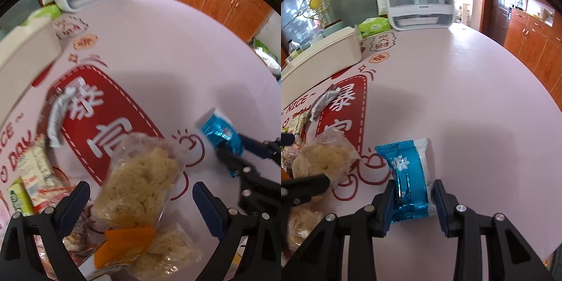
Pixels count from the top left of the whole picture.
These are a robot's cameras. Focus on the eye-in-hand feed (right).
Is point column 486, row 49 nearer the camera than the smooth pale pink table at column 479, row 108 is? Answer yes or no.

no

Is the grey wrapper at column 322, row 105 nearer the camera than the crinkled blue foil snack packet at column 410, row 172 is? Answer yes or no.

no

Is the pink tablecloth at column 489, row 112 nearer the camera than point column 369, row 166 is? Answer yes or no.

no

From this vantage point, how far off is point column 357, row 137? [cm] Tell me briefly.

Measured from the camera, point column 357, row 137 is 15.7 centimeters away.

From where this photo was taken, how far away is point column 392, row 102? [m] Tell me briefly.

The depth of point column 392, row 102 is 0.182 meters.

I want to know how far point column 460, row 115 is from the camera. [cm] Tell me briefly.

The camera sees point column 460, row 115 at a depth of 16.8 centimeters.

